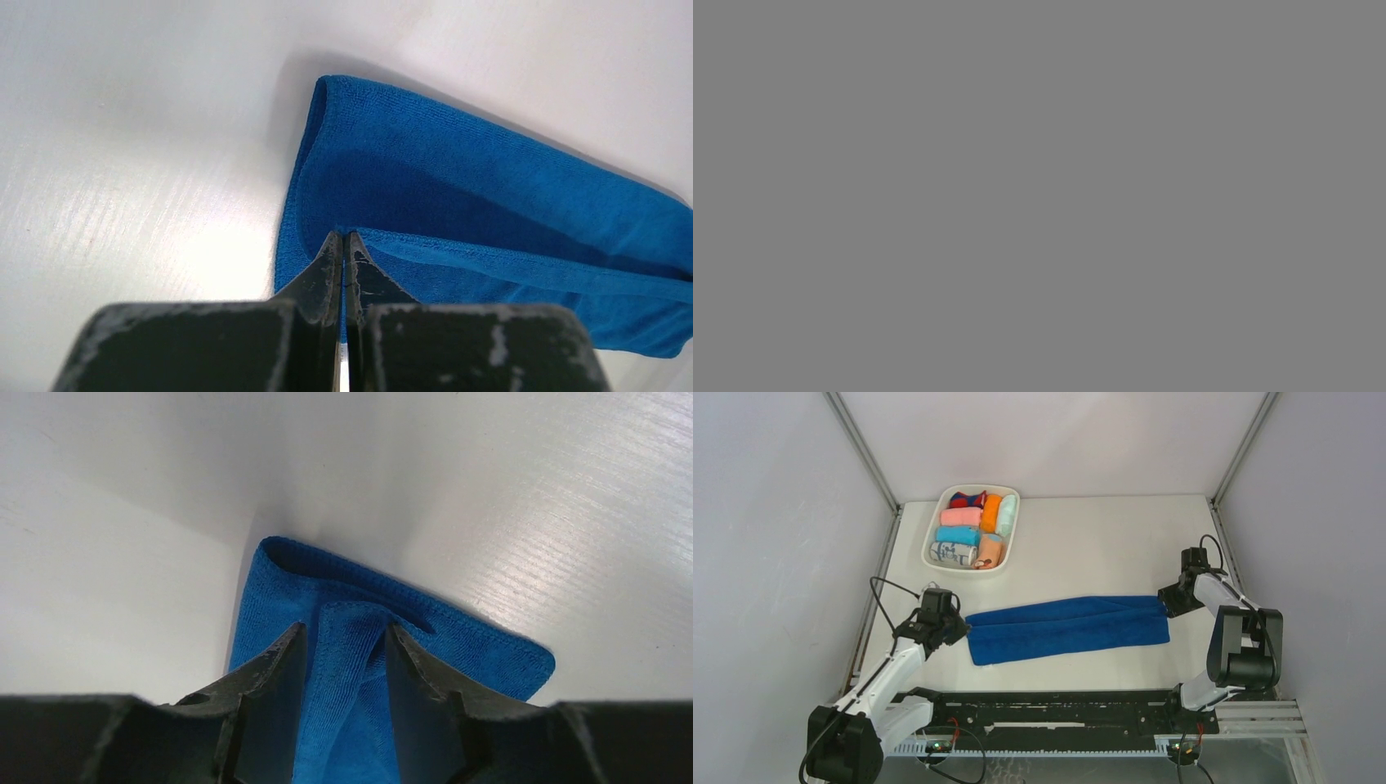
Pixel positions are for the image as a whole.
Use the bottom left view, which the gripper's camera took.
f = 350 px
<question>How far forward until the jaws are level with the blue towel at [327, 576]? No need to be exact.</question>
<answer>2cm</answer>
